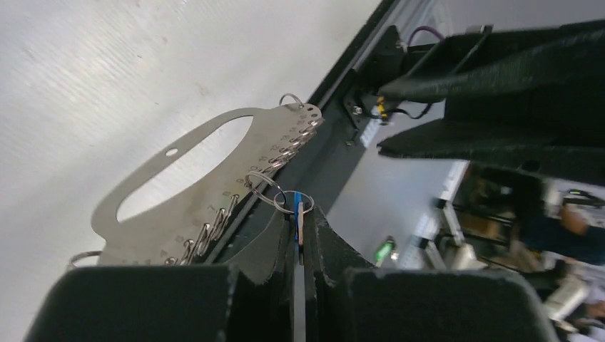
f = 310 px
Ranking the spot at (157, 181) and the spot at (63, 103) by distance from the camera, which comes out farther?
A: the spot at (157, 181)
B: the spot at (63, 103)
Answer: A
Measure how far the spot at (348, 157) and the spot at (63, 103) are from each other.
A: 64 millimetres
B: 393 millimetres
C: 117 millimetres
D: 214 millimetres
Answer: B
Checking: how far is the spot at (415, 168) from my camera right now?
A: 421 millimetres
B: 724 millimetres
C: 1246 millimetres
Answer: B
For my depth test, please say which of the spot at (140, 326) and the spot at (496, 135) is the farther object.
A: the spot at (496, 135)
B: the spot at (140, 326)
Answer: A
